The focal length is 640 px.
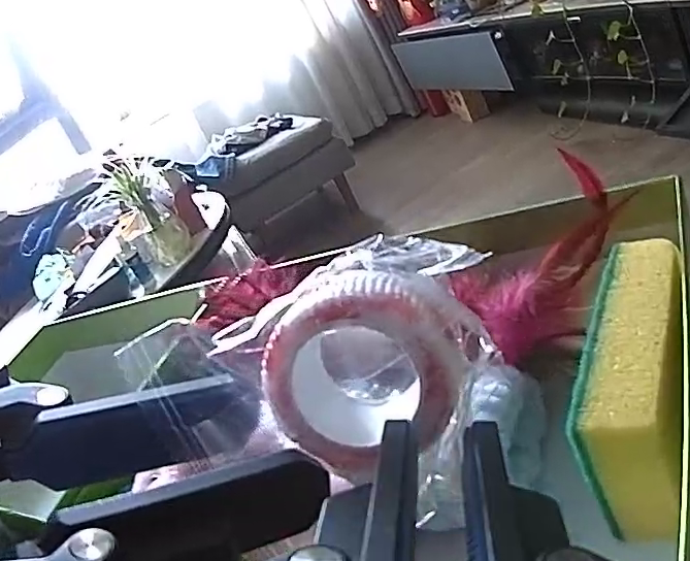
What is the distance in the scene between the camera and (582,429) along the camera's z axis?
17.2 centimetres

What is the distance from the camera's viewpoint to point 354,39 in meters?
2.593

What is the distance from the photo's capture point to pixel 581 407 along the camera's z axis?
179 millimetres

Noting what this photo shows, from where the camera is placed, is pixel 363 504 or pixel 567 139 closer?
pixel 363 504

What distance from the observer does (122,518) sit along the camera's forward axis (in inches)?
3.83

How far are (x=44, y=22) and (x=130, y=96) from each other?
0.511 metres

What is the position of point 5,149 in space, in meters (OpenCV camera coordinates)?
(-1.458, -0.544, 2.375)

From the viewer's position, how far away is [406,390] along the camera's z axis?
12.3cm

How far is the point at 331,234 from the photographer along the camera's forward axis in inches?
81.79

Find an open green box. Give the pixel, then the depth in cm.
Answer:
(686, 380), 16.4 cm

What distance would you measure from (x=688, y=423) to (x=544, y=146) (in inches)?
71.86

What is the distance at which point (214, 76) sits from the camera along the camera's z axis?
2.559m

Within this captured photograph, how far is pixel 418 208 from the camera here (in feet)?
6.317

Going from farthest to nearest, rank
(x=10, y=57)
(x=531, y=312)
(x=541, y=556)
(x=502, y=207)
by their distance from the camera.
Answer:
(x=10, y=57) → (x=502, y=207) → (x=531, y=312) → (x=541, y=556)

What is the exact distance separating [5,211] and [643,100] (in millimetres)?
1832

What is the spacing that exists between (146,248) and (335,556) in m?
1.124

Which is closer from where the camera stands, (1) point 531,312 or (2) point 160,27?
(1) point 531,312

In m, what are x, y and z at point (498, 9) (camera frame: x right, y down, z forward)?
(0.470, -0.869, 1.850)

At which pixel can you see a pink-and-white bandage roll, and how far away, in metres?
(352,372), 0.130 metres

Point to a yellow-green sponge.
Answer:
[624, 380]
